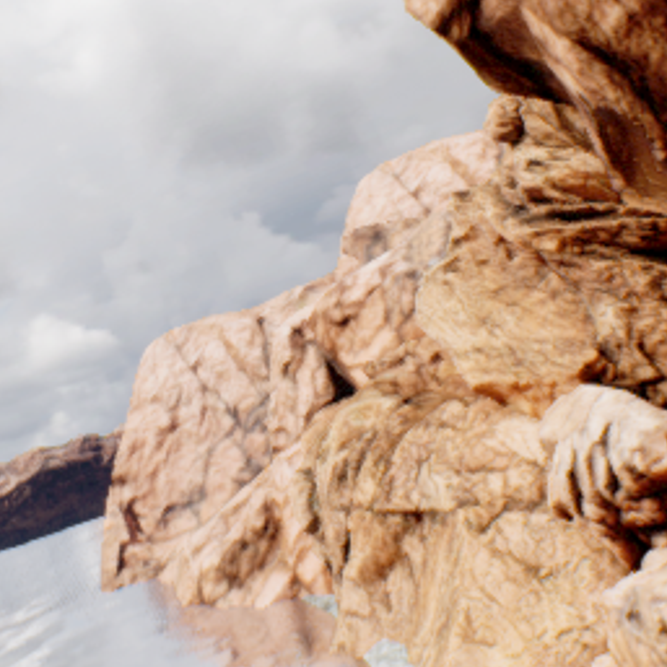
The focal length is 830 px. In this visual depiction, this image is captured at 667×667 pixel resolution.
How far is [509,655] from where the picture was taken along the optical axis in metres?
55.0

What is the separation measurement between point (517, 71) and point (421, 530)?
59905mm

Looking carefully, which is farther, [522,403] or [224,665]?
[224,665]

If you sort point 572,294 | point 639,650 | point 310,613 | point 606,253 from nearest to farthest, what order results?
point 639,650, point 606,253, point 572,294, point 310,613

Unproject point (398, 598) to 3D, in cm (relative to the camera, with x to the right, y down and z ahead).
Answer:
(367, 1777, 6500)

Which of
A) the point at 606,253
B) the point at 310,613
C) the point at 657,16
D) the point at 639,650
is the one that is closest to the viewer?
the point at 657,16

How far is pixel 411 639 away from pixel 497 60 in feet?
191

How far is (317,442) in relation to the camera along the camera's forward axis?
254 ft

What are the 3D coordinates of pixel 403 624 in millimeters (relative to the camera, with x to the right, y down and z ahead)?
(3883, 19022, 63629)

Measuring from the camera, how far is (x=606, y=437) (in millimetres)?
52018

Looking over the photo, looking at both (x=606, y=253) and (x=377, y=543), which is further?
(x=377, y=543)

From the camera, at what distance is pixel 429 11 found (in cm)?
813

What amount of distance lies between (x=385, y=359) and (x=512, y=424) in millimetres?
17063

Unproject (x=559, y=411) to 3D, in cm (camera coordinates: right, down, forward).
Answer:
(1289, 401, 5573)

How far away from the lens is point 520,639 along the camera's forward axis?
55292mm

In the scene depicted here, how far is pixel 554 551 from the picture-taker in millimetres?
57762

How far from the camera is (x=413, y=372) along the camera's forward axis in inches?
3010

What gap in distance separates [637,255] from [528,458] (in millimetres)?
18341

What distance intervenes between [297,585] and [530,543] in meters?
29.0

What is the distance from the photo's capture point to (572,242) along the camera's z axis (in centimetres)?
5205

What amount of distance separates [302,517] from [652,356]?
31.7 meters

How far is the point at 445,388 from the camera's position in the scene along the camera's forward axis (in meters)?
74.8

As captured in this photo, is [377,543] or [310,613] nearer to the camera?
[377,543]
